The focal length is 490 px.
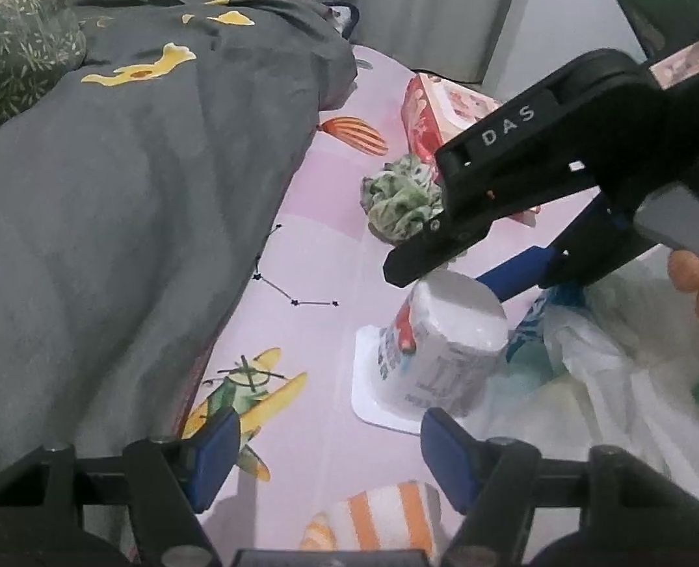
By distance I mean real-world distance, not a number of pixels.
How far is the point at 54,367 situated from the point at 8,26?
0.32 m

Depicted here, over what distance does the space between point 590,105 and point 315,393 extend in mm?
169

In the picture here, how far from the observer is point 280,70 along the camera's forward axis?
0.38m

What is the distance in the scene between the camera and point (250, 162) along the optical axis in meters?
0.29

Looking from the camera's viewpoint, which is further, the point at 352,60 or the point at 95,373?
the point at 352,60

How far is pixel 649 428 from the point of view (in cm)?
16.7

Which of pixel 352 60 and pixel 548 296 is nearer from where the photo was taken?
pixel 548 296

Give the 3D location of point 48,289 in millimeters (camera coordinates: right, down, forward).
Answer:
(-117, 1, 164)

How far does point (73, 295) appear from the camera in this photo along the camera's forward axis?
0.17m

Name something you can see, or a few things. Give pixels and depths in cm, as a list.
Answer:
- plastic bag (652, 381): 17.9 cm
- lilac bed sheet (314, 277): 28.0 cm
- upside-down white cup (441, 358): 19.9 cm

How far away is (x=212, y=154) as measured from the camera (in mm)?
267

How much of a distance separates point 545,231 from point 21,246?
395mm

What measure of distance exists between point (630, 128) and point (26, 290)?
22.6cm

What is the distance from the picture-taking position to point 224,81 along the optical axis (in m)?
0.31

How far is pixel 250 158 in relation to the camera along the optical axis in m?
0.30

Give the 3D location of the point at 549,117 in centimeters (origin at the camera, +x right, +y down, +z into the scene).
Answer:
(6.3, -5.2, 13.7)

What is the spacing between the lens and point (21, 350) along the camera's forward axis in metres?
0.15
